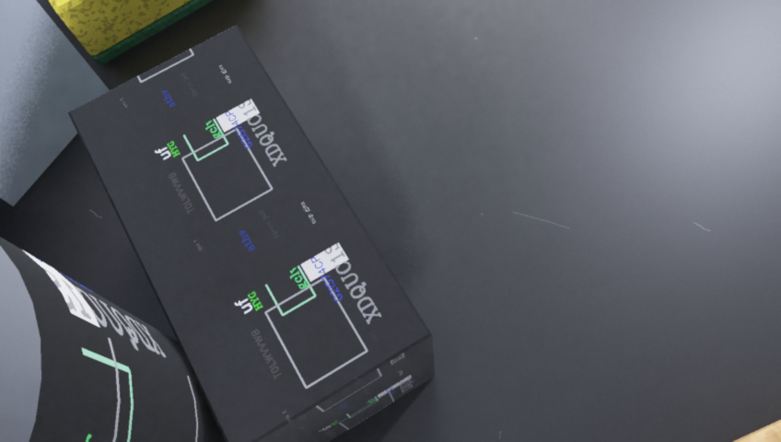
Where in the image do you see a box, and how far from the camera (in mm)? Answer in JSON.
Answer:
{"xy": [253, 249], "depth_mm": 204}

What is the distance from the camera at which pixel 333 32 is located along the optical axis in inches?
12.42

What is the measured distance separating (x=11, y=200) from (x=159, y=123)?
11.1 centimetres

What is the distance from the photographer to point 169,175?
8.44 inches

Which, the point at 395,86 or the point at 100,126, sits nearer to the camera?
the point at 100,126

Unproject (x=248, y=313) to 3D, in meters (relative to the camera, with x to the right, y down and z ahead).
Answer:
(-0.040, 0.026, 0.197)

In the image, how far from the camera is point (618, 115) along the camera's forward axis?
0.954 feet

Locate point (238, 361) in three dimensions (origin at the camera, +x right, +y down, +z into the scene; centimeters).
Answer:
(-4.1, 3.8, 19.2)

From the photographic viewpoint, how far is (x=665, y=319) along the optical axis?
0.259 m

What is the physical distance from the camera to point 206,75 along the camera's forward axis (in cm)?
22.7

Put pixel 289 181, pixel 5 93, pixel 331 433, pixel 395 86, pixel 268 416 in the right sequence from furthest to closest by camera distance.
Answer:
1. pixel 395 86
2. pixel 5 93
3. pixel 331 433
4. pixel 289 181
5. pixel 268 416

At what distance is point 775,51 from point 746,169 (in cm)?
5.9

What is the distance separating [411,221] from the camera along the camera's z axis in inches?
11.03

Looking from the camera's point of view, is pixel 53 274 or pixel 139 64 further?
pixel 139 64

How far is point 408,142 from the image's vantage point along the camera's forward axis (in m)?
0.293

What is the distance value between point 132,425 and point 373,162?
166mm

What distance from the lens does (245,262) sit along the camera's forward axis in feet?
0.664

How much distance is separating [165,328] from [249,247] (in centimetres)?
8.8
